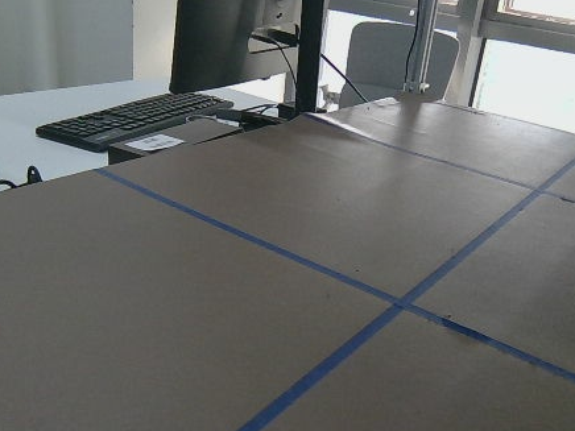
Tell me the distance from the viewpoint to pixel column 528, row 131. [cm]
Roughly 108.4 cm from the viewpoint.

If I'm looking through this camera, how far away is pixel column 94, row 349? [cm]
It's 41.6 cm away.

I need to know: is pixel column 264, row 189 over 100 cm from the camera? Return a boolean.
false

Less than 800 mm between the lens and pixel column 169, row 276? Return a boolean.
true

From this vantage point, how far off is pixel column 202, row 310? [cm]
Maybe 46.9 cm.

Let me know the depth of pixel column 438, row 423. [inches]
Around 14.8 in.

